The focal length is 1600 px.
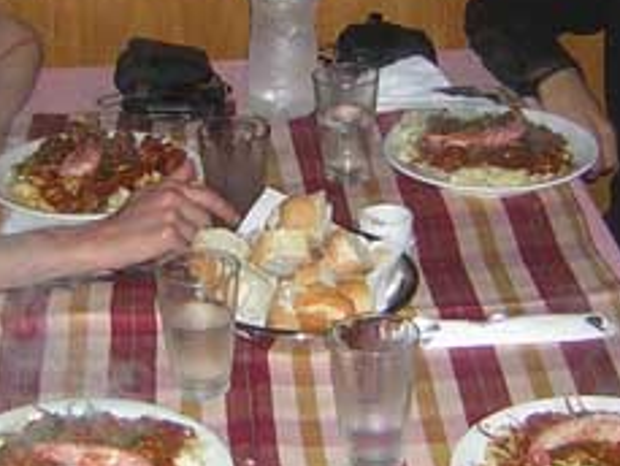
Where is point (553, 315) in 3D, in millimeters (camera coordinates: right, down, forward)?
(282, 95, 1868)

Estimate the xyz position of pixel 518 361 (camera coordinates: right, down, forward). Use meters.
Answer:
(0.23, 0.14, 1.79)

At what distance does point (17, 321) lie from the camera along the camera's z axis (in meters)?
1.88

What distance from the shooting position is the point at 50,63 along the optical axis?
3058 millimetres

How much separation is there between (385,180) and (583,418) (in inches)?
29.1

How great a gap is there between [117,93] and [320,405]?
39.8 inches

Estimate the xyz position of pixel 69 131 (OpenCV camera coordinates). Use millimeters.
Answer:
(-352, -148, 2332)

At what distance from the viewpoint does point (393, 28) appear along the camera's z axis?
270 cm

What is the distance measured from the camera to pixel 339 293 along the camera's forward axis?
1836 millimetres

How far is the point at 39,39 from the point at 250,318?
112 centimetres

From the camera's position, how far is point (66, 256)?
77.8 inches

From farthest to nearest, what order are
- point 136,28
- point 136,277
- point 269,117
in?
point 136,28 > point 269,117 > point 136,277

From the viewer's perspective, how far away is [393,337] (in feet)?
5.26

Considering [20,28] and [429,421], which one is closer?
[429,421]

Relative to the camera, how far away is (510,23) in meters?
2.73

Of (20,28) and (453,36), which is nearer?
(20,28)

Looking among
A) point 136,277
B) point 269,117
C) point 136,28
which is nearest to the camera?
point 136,277

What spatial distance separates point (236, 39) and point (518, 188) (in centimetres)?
106

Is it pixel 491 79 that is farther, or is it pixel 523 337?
pixel 491 79

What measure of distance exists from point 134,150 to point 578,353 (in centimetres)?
76

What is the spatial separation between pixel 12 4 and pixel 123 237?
1.16 meters

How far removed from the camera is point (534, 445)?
1.57m

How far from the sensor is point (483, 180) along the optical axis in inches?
87.0
